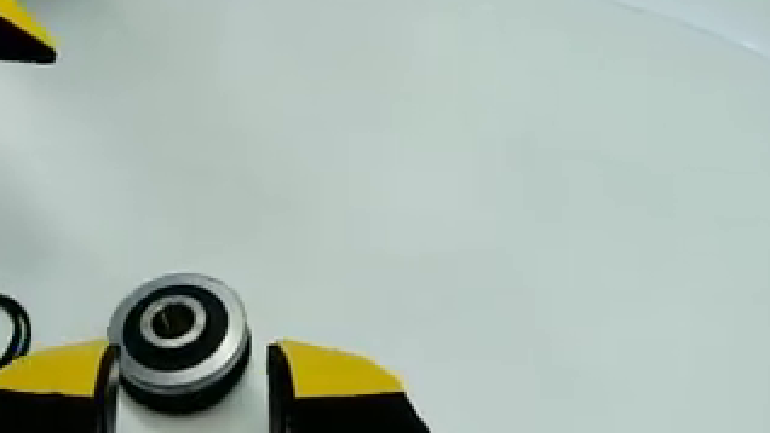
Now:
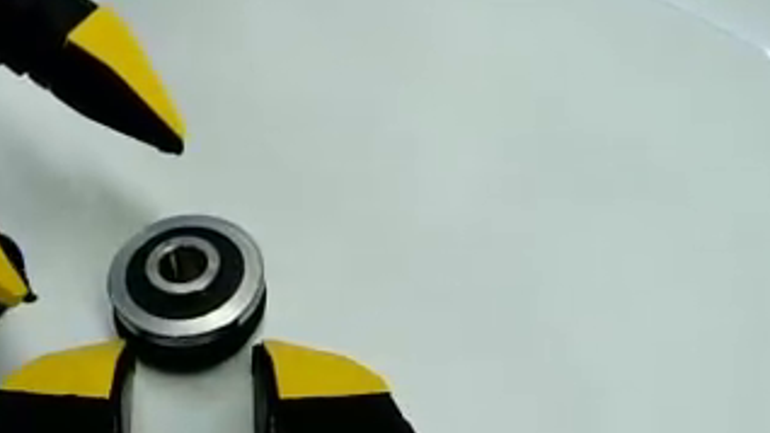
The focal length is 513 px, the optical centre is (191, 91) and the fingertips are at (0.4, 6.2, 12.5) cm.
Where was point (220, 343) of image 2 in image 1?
[210, 389]
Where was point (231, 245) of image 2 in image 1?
[215, 300]
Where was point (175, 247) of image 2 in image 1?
[165, 306]
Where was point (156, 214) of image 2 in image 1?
[147, 273]
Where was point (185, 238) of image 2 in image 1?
[174, 296]
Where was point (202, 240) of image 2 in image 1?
[189, 298]
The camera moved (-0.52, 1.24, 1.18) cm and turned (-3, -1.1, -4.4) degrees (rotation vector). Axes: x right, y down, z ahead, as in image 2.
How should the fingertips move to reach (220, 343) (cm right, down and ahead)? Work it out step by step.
Same point in image 1: (210, 389)
Lens distortion: too large to triangulate
Depth ≈ 11.7 cm
Right of the camera ≈ 0.7 cm
Down from the camera ≈ 6.3 cm
From the fingertips = (right, down, depth) − fingertips = (0.7, 6.3, 11.7) − (0.4, 6.2, 12.5) = (0.3, 0.1, -0.8) cm
Would the fingertips close on that exact spot? yes
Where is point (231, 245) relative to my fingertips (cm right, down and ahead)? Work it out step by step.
Same point in image 1: (215, 300)
Lens distortion: too large to triangulate
Depth ≈ 13.4 cm
Right of the camera ≈ 1.1 cm
Down from the camera ≈ 4.2 cm
From the fingertips = (right, down, depth) − fingertips = (1.1, 4.2, 13.4) − (0.4, 6.2, 12.5) = (0.7, -2.0, 0.9) cm
Would the fingertips close on that exact spot? no
